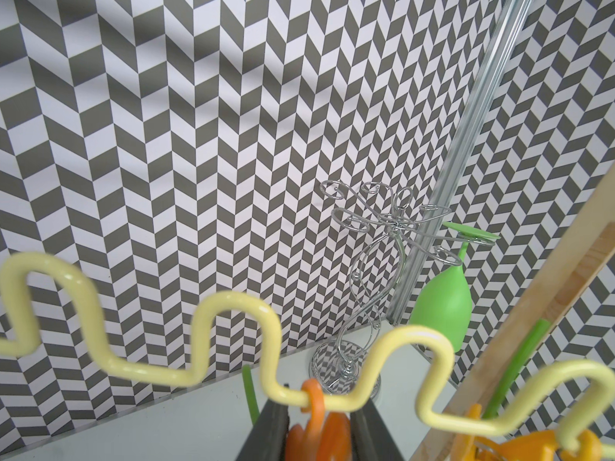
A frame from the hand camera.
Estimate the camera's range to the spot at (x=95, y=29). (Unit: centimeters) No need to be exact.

about 22 centimetres

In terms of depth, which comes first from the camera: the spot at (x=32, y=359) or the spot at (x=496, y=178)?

the spot at (x=32, y=359)

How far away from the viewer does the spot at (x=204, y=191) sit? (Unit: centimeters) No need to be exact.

about 33 centimetres

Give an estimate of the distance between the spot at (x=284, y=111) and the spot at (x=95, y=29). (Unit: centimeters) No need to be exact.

about 19 centimetres

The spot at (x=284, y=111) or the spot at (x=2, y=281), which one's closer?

the spot at (x=2, y=281)

